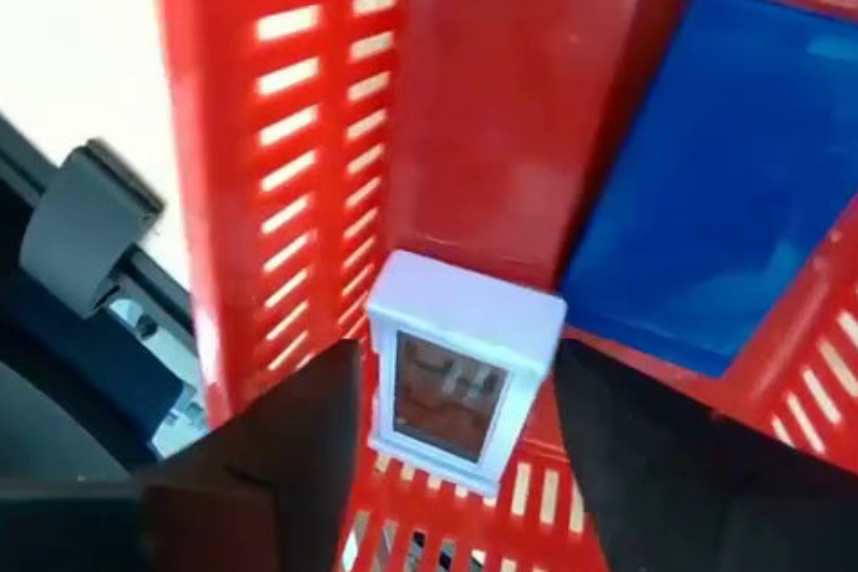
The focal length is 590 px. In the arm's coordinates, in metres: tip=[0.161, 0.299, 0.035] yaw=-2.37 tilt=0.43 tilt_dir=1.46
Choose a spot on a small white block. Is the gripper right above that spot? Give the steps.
Small white block: pixel (458, 366)
Where the gripper would land: (455, 360)
Error right in the picture: about 0.001 m
Error up in the picture: about 0.003 m
Picture right, in the arm's axes = (cos(yaw), sin(yaw)) = (cos(-2.37), sin(-2.37)) = (-0.717, -0.697)
Picture up, in the arm's axes = (-sin(yaw), cos(yaw)) = (0.697, -0.717)
Move = error right * picture right + error up * picture up = 0.001 * (-0.717, -0.697) + 0.003 * (0.697, -0.717) = (0.001, -0.003) m
Goal = tip + move = (0.161, 0.299) + (0.001, -0.003) = (0.162, 0.296) m
Distance to move = sqrt(0.001^2 + (-0.003)^2) = 0.003 m
Lined up (within 0.02 m)? 0.003 < 0.02, so yes
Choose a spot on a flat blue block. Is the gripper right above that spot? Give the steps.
Flat blue block: pixel (741, 171)
Where the gripper would land: (455, 360)
Error right in the picture: about 0.038 m
Error up in the picture: about 0.037 m
Picture right, in the arm's axes = (cos(yaw), sin(yaw)) = (cos(-2.37), sin(-2.37)) = (-0.717, -0.697)
Picture up, in the arm's axes = (-sin(yaw), cos(yaw)) = (0.697, -0.717)
Move = error right * picture right + error up * picture up = 0.038 * (-0.717, -0.697) + 0.037 * (0.697, -0.717) = (-0.001, -0.053) m
Goal = tip + move = (0.161, 0.299) + (-0.001, -0.053) = (0.160, 0.246) m
Distance to move = sqrt((-0.001)^2 + (-0.053)^2) = 0.053 m
Lined up (within 0.02 m)? 0.053 >= 0.02, so no
